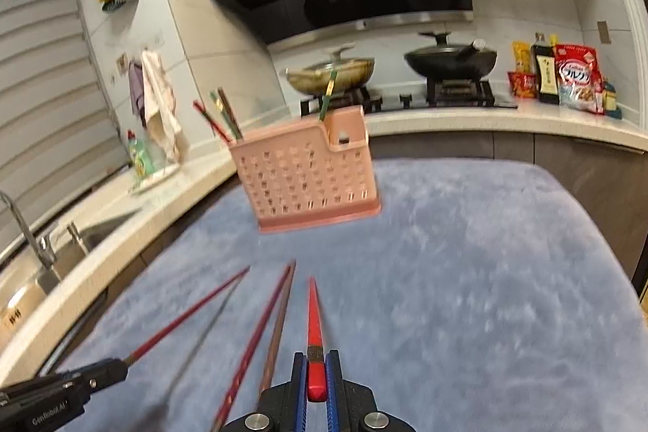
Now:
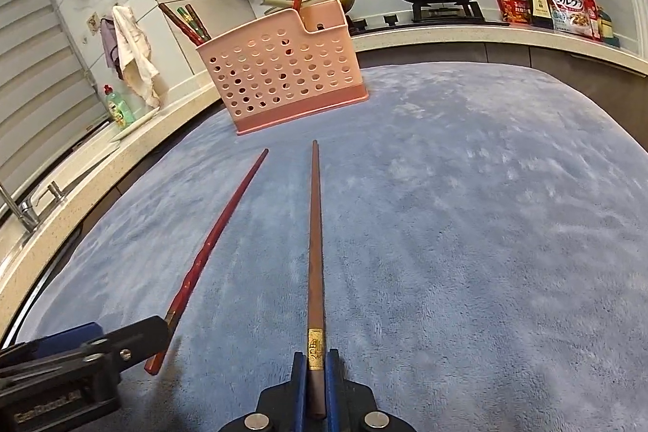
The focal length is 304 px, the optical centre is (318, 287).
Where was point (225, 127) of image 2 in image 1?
[248, 215]
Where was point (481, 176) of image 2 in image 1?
[463, 328]
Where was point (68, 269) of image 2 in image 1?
[98, 336]
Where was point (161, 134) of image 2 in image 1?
[185, 205]
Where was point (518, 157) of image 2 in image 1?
[498, 305]
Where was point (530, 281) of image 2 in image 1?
[478, 427]
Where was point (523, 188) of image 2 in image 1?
[494, 341]
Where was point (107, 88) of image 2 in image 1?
[130, 133]
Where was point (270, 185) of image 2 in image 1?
[294, 312]
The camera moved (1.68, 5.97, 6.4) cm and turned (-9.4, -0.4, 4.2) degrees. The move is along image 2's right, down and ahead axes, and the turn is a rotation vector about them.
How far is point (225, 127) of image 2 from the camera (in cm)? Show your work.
In image 1: (248, 215)
Lens distortion: too large to triangulate
Depth by eye ~ 42.3 cm
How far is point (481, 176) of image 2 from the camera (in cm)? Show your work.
In image 1: (463, 328)
Lens distortion: too large to triangulate
Depth by eye ~ 16.9 cm
